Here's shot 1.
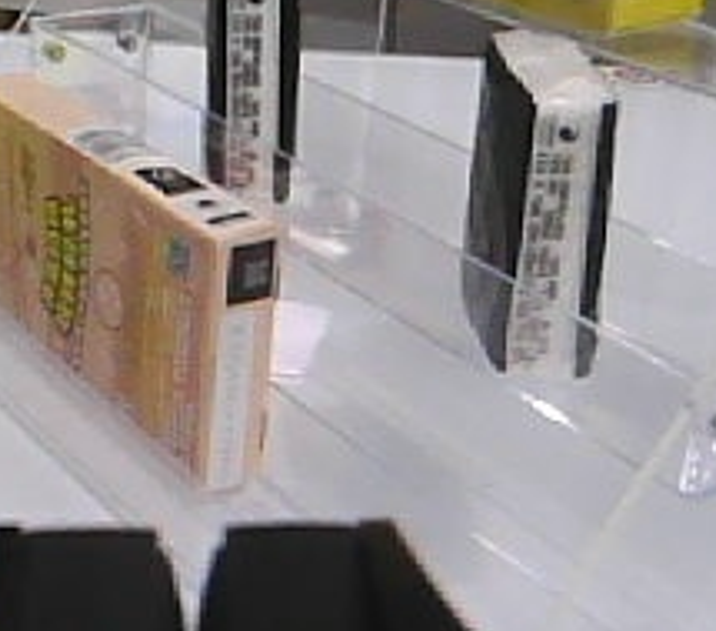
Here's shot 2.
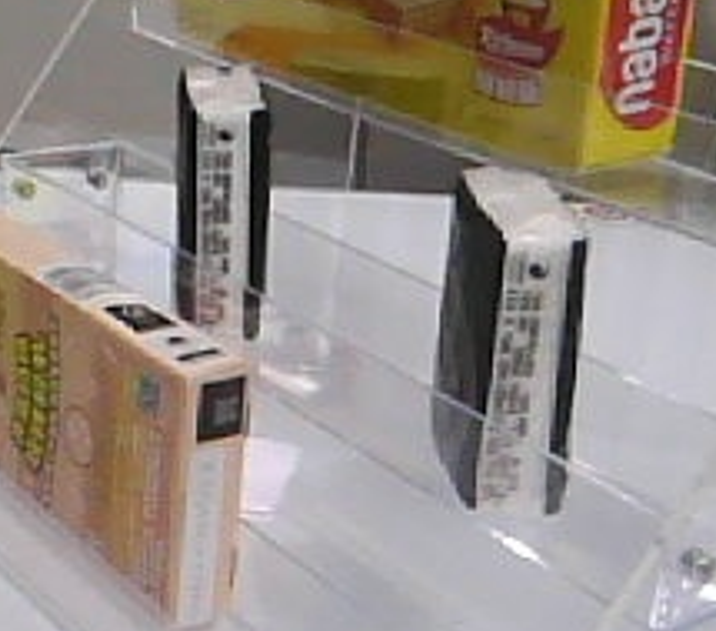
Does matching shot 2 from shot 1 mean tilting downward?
No.
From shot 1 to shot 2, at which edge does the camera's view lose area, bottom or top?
Bottom.
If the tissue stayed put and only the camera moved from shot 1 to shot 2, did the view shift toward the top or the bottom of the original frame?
The top.
